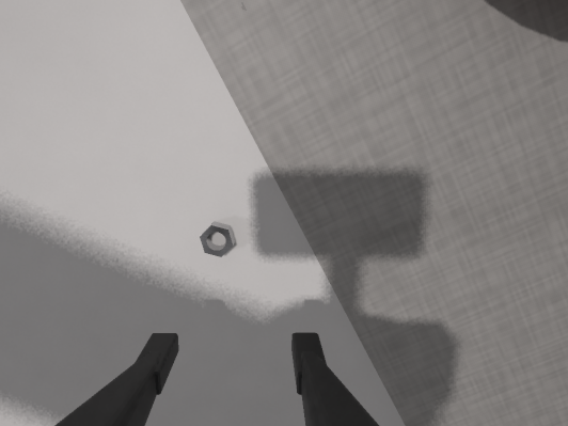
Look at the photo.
Taking depth into account, the nut at column 215, row 248 and pixel column 178, row 306 are 37mm apart.
The camera depth at pixel column 436, row 328 is 173mm.
Between pixel column 135, row 138 and pixel column 383, row 294, the distance is 128mm.
The z-distance from the camera to the nut at column 215, row 248 is 159mm.
The camera depth at pixel column 264, row 174 is 156mm.
The Euclidean distance from pixel column 436, row 328 to pixel column 264, row 174 measures 106mm.
Relative to the camera, pixel column 510, row 138 sits at a depth of 153mm.
The z-distance from the camera to pixel column 383, row 294 is 169mm.
